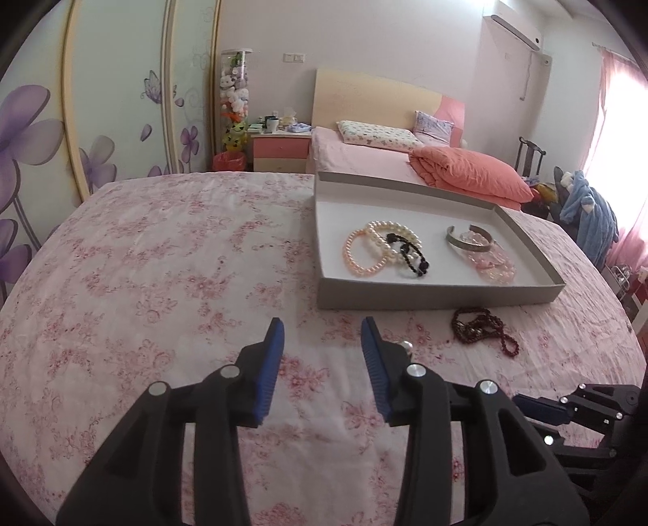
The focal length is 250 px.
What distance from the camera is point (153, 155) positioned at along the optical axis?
102.4 centimetres

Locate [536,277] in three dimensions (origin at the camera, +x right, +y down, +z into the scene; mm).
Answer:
(311, 20, 264)

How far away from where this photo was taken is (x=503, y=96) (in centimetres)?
174.6

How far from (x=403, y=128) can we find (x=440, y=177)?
1.124 meters

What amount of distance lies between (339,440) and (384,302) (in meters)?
0.110

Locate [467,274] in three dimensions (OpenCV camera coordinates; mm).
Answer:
(165, 12, 250)

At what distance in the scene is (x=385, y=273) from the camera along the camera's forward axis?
0.235m

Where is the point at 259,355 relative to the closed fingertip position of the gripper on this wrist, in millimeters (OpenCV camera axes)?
(-24, 0, -43)

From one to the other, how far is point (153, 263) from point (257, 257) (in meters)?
0.111

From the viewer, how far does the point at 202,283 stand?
0.659ft

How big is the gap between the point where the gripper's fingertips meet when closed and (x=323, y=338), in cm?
5.0

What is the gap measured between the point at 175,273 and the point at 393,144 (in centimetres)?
184.2

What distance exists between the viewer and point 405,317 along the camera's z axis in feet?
0.655

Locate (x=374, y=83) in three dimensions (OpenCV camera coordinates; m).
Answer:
(0.443, -1.556, 1.706)

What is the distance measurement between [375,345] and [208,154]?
89.25 inches

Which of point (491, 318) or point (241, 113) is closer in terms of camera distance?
point (491, 318)

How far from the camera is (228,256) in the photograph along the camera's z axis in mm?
230

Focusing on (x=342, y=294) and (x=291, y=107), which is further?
(x=291, y=107)

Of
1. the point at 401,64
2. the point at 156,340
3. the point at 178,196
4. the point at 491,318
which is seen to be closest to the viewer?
the point at 156,340

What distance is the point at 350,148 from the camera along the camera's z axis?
5.152 ft

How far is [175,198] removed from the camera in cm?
31.0

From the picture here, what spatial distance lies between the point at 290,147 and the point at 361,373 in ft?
6.268

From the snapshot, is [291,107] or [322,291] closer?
[322,291]

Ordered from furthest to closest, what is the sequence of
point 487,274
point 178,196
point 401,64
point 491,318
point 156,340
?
1. point 401,64
2. point 178,196
3. point 487,274
4. point 491,318
5. point 156,340

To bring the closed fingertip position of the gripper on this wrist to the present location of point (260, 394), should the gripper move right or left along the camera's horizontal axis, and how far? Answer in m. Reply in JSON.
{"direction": "left", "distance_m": 0.020}

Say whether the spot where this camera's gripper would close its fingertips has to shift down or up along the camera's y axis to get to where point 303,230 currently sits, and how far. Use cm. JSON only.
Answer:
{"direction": "up", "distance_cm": 7.2}

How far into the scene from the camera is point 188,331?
0.535ft
